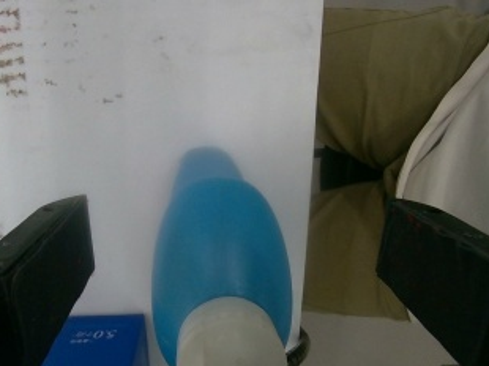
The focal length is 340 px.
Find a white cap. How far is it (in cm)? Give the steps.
Pixel: (229, 343)
Edges: (180, 337), (278, 337)
Span in the image = 278 - 180 = 98 px
True span ≈ 2.9 cm
Distance from the camera = focal length × true span / span in the image = 340 × 2.9 / 98 = 10.1 cm
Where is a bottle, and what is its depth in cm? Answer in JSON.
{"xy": [221, 272], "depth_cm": 11.3}
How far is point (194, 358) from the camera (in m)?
0.10
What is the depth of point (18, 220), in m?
0.28
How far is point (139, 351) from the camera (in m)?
0.27
